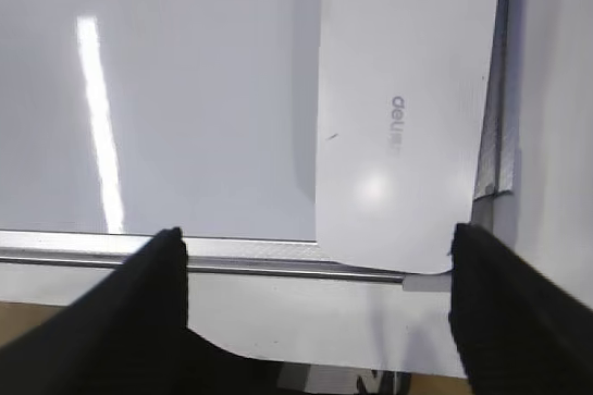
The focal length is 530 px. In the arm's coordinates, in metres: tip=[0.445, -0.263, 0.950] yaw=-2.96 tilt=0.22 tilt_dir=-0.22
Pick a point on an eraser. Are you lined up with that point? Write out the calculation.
Eraser: at (406, 114)
Spot straight below the gripper: (360, 134)
Gap right in the image ≈ 0.017 m
Gap up in the image ≈ 0.008 m
Image right, in the arm's axes = (cos(yaw), sin(yaw)) = (cos(-2.96), sin(-2.96)) = (-0.984, -0.181)
Image up, in the arm's axes = (-sin(yaw), cos(yaw)) = (0.181, -0.984)
Move = gap right * image right + gap up * image up = 0.017 * (-0.984, -0.181) + 0.008 * (0.181, -0.984) = (-0.015, -0.011) m
New position = tip + move = (0.445, -0.263) + (-0.015, -0.011) = (0.430, -0.274) m
Length of the move = sqrt((-0.015)^2 + (-0.011)^2) = 0.019 m
Lined up (within 0.02 m)? 0.019 < 0.02, so yes
